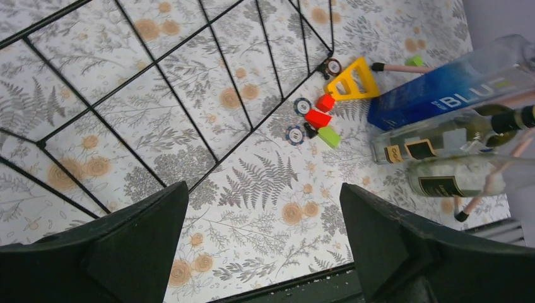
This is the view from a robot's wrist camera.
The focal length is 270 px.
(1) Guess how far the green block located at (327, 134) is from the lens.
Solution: Approx. 0.540 m.
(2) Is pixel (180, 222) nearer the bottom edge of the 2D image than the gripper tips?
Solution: Yes.
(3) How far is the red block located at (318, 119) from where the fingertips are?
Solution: Approx. 0.400 m.
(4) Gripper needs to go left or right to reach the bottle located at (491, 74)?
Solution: Right.
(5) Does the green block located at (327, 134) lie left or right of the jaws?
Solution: Right.
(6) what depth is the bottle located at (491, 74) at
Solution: Approx. 0.370 m.
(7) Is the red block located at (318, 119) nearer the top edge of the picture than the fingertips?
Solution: Yes.
